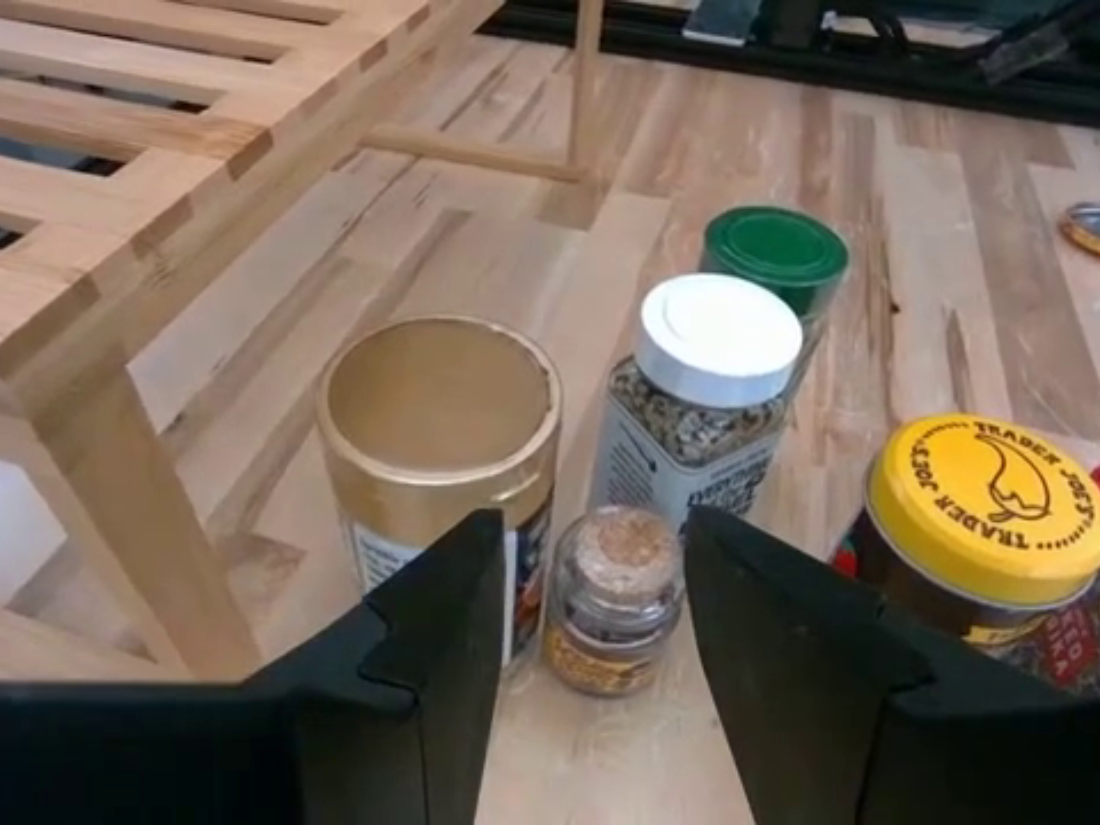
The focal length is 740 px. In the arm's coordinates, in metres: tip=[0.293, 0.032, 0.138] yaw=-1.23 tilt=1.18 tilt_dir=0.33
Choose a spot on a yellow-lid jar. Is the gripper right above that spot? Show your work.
Yellow-lid jar: at (984, 496)
Spot straight below the gripper: below the image
Offset right in the image ≈ 0.094 m
Offset up in the image ≈ 0.041 m
Image right, in the arm's axes = (cos(yaw), sin(yaw)) = (cos(-1.23), sin(-1.23)) = (0.334, -0.942)
Image up, in the arm's axes = (-sin(yaw), cos(yaw)) = (0.942, 0.334)
Move = offset right × image right + offset up × image up = 0.094 × (0.334, -0.942) + 0.041 × (0.942, 0.334) = (0.070, -0.075) m
New position = tip + move = (0.293, 0.032) + (0.070, -0.075) = (0.363, -0.043) m
Distance to move = √(0.070² + (-0.075)²) = 0.103 m
Lined up (within 0.02 m)? 0.103 ≥ 0.02, so no
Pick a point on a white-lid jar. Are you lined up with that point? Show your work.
White-lid jar: at (713, 344)
Spot straight below the gripper: below the image
Offset right in the image ≈ 0.045 m
Offset up in the image ≈ 0.098 m
Image right, in the arm's axes = (cos(yaw), sin(yaw)) = (cos(-1.23), sin(-1.23)) = (0.334, -0.942)
Image up, in the arm's axes = (-sin(yaw), cos(yaw)) = (0.942, 0.334)
Move = offset right × image right + offset up × image up = 0.045 × (0.334, -0.942) + 0.098 × (0.942, 0.334) = (0.107, -0.010) m
New position = tip + move = (0.293, 0.032) + (0.107, -0.010) = (0.400, 0.022) m
Distance to move = √(0.107² + (-0.010)²) = 0.107 m
Lined up (within 0.02 m)? 0.107 ≥ 0.02, so no
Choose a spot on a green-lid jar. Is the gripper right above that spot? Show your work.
Green-lid jar: at (778, 248)
Spot straight below the gripper: below the image
Offset right in the image ≈ 0.082 m
Offset up in the image ≈ 0.161 m
Image right, in the arm's axes = (cos(yaw), sin(yaw)) = (cos(-1.23), sin(-1.23)) = (0.334, -0.942)
Image up, in the arm's axes = (-sin(yaw), cos(yaw)) = (0.942, 0.334)
Move = offset right × image right + offset up × image up = 0.082 × (0.334, -0.942) + 0.161 × (0.942, 0.334) = (0.179, -0.023) m
New position = tip + move = (0.293, 0.032) + (0.179, -0.023) = (0.472, 0.009) m
Distance to move = √(0.179² + (-0.023)²) = 0.180 m
Lined up (within 0.02 m)? 0.180 ≥ 0.02, so no
